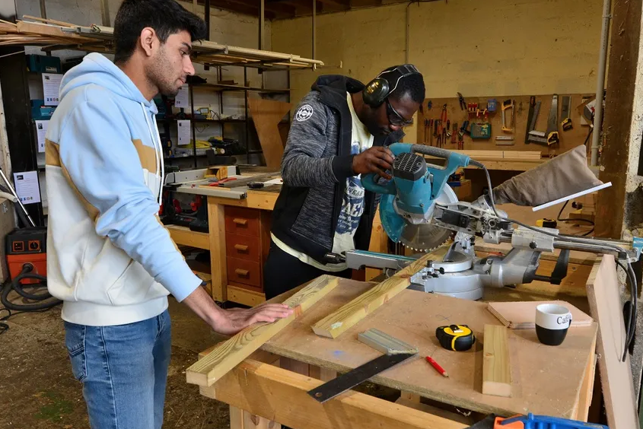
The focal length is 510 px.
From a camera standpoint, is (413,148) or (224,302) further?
(224,302)

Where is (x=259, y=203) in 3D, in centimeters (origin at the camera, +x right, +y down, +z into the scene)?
(-37, -6, 305)

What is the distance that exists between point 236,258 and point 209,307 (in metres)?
2.32

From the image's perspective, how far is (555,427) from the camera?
27.0 inches

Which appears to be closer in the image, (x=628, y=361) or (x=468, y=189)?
(x=628, y=361)

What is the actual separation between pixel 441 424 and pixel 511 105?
205 inches

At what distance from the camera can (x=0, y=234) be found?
384 centimetres

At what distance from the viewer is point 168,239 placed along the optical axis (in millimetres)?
1035

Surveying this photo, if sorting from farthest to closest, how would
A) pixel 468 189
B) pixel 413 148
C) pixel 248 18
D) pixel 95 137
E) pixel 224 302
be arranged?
pixel 248 18
pixel 468 189
pixel 224 302
pixel 413 148
pixel 95 137

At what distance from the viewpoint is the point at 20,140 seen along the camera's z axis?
4.24 metres

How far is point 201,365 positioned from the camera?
89 cm

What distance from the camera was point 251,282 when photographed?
3.28 metres

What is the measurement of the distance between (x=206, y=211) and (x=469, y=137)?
3307mm

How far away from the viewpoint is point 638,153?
144 cm

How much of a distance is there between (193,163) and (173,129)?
449 millimetres

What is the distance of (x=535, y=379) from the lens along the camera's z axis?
83cm

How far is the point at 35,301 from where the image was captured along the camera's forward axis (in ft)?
12.3

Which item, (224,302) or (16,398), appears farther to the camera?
(224,302)

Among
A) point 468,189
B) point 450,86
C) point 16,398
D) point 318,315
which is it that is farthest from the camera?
point 450,86

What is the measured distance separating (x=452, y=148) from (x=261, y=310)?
4950mm

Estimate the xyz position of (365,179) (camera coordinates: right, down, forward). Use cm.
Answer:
(13, -10, 148)

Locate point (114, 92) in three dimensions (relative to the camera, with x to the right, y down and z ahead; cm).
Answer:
(-42, -25, 104)

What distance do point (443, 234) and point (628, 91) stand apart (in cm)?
67
